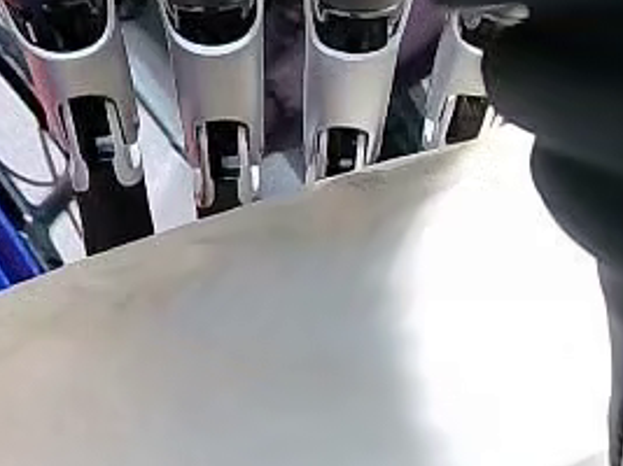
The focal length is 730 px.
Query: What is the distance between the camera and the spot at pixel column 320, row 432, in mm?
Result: roughly 103 millimetres
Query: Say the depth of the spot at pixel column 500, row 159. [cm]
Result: roughly 11.7 centimetres
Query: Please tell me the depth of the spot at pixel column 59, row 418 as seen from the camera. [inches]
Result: roughly 4.1 inches
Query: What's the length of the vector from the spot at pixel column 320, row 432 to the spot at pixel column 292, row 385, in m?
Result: roughly 0.008 metres
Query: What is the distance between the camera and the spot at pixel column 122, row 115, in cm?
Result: roughly 14.0 centimetres
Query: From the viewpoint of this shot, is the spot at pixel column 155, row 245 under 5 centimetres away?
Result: no
